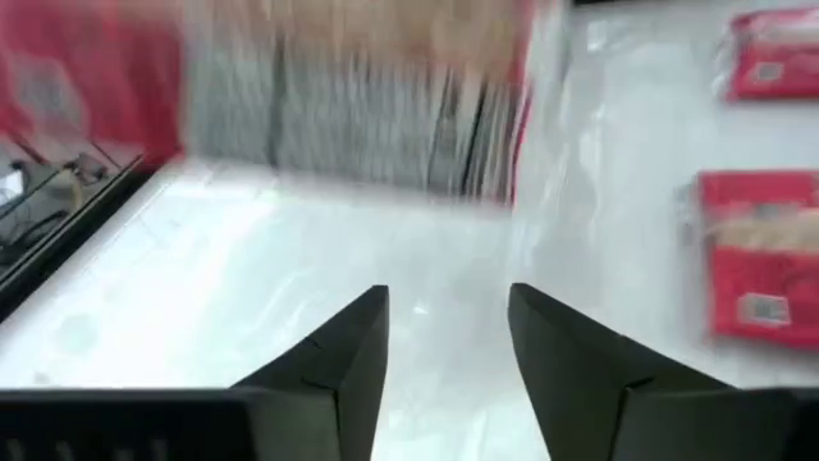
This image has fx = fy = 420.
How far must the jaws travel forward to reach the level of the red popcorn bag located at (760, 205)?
about 3.6 in

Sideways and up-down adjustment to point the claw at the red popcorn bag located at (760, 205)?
6.1 in right and 0.1 in up

